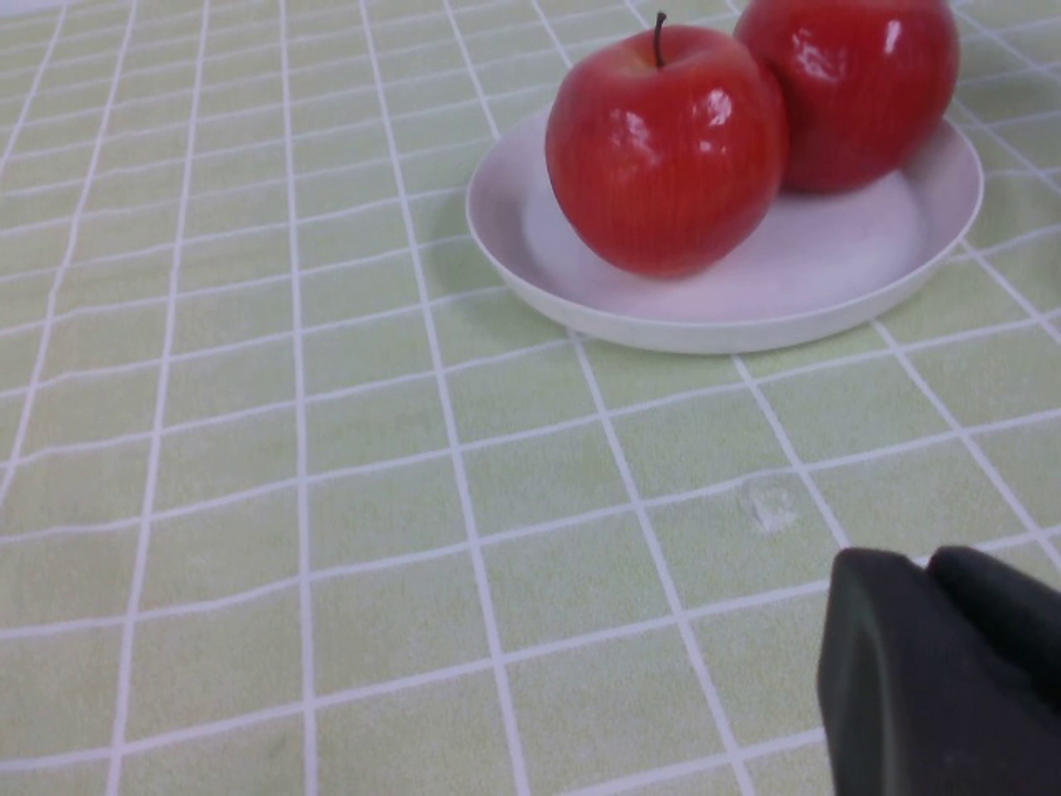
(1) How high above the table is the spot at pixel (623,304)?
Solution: 0 mm
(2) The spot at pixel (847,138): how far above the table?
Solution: 35 mm
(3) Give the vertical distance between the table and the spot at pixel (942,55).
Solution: 54 mm
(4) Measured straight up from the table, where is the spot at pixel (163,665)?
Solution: 0 mm
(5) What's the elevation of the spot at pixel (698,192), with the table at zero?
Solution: 50 mm
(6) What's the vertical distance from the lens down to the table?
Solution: 215 mm
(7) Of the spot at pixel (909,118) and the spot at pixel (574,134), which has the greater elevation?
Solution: The spot at pixel (574,134)
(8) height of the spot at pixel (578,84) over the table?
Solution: 74 mm
